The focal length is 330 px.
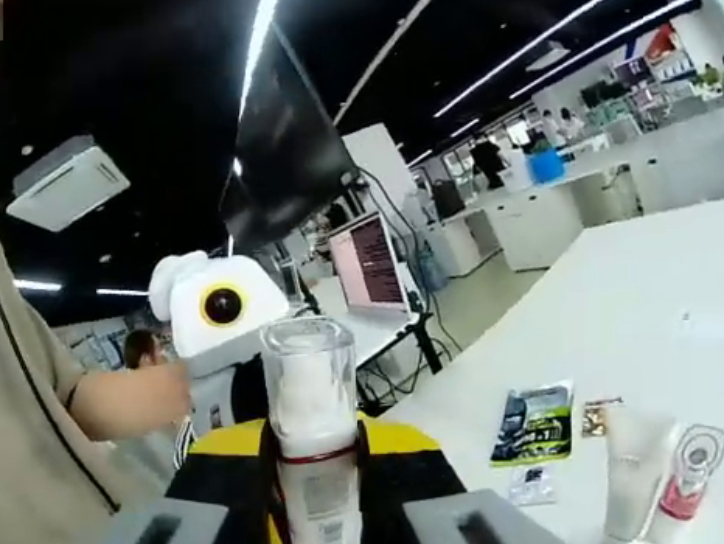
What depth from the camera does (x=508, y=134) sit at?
15.758 ft

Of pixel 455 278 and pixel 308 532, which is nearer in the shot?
pixel 308 532

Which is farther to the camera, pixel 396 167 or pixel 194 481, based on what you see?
pixel 396 167

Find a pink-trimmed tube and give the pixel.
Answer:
(682, 488)

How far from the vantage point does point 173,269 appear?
0.620 feet

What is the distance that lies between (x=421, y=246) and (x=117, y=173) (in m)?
3.270

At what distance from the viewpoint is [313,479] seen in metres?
0.093

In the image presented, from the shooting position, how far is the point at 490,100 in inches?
185.18

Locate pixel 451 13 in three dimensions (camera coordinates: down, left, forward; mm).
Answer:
(-2519, -985, 2387)

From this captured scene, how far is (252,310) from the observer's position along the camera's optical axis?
18.3 centimetres

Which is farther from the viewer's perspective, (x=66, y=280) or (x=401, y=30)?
(x=66, y=280)

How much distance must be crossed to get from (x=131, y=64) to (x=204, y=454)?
2375 millimetres

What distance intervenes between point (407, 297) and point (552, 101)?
17.718ft

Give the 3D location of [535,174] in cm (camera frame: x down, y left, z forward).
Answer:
(-82.6, -152.2, 246.4)

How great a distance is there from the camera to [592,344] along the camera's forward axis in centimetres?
46.1

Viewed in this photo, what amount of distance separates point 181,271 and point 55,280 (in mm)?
4715

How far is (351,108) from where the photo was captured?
3790mm

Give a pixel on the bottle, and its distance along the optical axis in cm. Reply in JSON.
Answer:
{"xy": [314, 432], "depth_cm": 9.3}

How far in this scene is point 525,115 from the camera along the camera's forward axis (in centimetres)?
461.8
